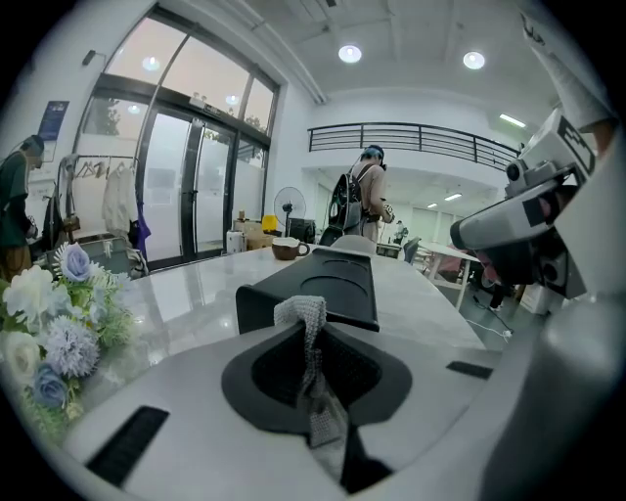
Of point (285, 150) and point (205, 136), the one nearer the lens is point (205, 136).
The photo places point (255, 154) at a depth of 9.2 ft.
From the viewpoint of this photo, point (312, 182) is 15.0 ft away.
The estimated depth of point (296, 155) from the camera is 11.6 ft.
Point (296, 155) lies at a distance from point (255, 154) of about 3.9 ft.
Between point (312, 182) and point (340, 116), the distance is 7.1 ft.
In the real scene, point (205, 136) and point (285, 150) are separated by 6.0 ft, point to point.
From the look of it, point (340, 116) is 10.8 ft from the camera.
